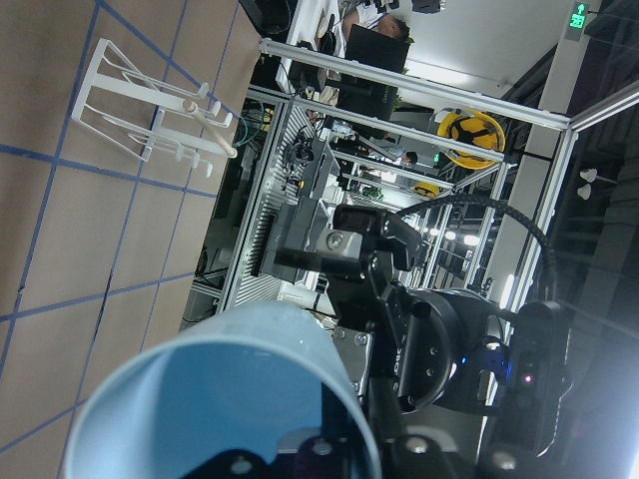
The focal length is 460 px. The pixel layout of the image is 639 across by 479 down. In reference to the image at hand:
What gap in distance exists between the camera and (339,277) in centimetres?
22.9

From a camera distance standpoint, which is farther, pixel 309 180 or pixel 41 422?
pixel 309 180

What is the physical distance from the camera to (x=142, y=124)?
34.26 inches

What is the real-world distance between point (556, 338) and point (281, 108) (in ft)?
6.053

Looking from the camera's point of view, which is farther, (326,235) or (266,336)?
(326,235)

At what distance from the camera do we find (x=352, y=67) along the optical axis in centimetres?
130.9

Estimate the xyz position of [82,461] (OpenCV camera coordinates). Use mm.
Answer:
(-64, 59, 124)

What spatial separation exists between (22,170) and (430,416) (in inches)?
23.59

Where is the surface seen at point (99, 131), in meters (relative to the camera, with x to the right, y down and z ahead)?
(-0.363, -0.179, 0.752)

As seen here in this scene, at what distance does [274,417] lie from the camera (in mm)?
190

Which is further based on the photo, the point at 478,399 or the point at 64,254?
the point at 64,254

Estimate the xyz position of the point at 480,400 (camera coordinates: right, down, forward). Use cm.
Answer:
(10.2, 10.3, 29.9)

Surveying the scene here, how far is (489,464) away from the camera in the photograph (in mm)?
104

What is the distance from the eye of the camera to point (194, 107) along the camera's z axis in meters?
0.666

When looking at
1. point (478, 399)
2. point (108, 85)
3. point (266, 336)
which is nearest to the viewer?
point (266, 336)

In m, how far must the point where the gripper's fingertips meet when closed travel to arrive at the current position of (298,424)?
0.042

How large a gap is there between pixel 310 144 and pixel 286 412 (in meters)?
2.318

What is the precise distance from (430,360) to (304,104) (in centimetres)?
183.4

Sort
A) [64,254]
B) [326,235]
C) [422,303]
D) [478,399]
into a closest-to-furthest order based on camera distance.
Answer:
[326,235], [422,303], [478,399], [64,254]

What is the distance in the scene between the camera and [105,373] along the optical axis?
1.025 metres

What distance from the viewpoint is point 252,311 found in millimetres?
159

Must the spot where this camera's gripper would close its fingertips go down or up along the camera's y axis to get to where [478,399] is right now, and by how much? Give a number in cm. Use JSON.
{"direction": "down", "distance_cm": 4.4}

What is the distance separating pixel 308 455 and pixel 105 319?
3.153ft

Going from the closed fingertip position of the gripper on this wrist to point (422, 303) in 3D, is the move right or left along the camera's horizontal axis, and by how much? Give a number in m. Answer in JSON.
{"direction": "right", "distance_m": 0.046}

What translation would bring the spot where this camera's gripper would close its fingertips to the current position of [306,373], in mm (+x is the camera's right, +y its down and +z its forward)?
(-19, -4, 26)

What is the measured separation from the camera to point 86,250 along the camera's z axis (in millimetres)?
819
